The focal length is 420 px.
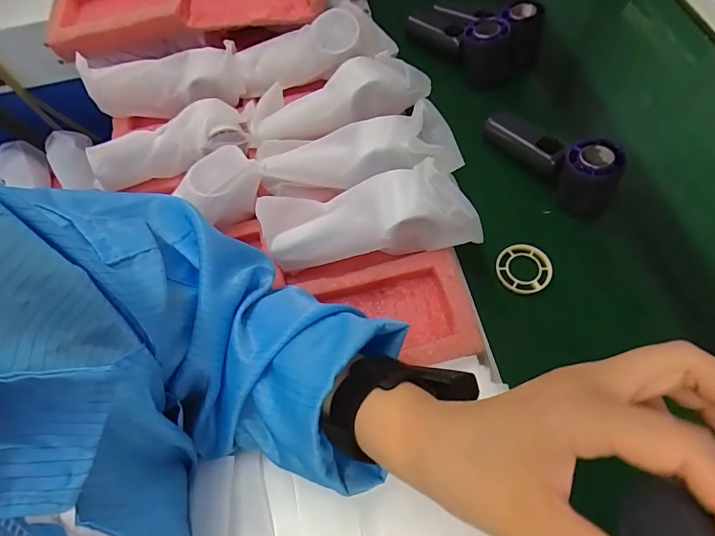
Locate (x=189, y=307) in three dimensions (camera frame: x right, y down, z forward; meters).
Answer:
(-0.109, 0.026, 0.271)

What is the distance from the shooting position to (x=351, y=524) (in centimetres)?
29.9

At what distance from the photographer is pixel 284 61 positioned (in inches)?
18.28

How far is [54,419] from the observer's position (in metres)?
0.165

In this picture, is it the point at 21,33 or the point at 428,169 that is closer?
the point at 428,169

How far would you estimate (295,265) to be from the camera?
0.391 meters

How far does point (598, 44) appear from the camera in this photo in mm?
680

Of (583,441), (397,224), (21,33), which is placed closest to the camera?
(583,441)

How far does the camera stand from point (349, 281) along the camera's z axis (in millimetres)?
385

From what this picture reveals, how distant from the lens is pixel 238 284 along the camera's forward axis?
0.301m

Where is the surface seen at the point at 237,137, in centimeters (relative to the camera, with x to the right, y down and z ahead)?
(-12.5, -13.6, 43.7)

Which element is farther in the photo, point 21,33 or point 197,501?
point 21,33

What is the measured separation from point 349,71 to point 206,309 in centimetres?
29.6

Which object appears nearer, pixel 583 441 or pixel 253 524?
pixel 583 441

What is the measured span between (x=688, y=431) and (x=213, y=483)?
0.290 meters

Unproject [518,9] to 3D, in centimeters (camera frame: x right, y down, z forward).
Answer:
(18.3, -29.4, 47.6)

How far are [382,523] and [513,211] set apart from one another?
13.02 inches

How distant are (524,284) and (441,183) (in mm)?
129

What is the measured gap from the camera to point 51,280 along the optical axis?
0.183 meters

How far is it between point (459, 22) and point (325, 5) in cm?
15.7

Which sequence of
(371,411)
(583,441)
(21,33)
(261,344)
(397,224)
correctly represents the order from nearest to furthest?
(583,441) → (371,411) → (261,344) → (397,224) → (21,33)

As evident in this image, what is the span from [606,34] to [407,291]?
0.603 metres

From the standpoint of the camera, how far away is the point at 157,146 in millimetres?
424
